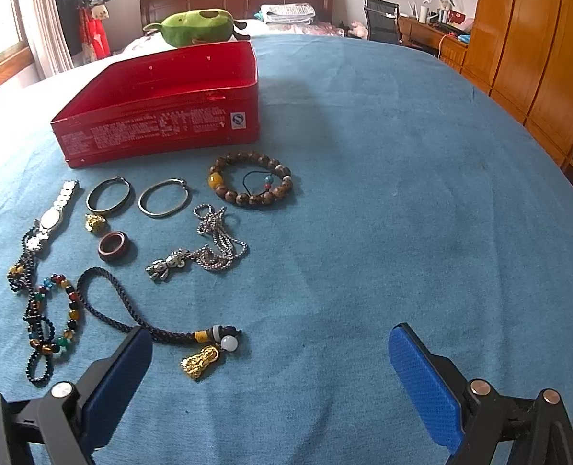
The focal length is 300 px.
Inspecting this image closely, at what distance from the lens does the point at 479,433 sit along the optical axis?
4.6cm

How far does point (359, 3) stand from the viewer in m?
2.19

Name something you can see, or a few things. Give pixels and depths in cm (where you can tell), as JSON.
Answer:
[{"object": "wooden bead bracelet", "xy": [251, 178]}, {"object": "blue cloth", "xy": [414, 204], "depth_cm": 26.2}, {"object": "silver watch", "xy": [55, 214], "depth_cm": 23.1}, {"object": "long bead necklace", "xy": [40, 314]}, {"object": "open red tin box", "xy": [165, 118], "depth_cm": 27.1}, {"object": "silver bangle", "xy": [164, 199]}]

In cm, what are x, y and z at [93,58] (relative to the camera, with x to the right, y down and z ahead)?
(-153.5, -144.6, 169.6)

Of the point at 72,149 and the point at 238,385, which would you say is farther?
the point at 72,149

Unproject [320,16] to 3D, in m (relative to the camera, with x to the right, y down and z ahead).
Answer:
(0.358, -2.071, 2.247)

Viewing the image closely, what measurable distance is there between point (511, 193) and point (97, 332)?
1.489ft

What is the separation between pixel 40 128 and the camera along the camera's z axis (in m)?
0.37

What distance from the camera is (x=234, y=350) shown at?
6.77 inches

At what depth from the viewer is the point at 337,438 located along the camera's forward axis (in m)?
0.14

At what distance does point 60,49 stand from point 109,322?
7.673ft

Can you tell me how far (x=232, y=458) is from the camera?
0.419 ft

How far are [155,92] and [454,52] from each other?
7.444 ft

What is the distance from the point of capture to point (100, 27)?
1577 mm

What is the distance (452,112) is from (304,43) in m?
0.41

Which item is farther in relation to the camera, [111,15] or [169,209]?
[111,15]

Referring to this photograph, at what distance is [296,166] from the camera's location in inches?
11.37

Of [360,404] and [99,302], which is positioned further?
[99,302]
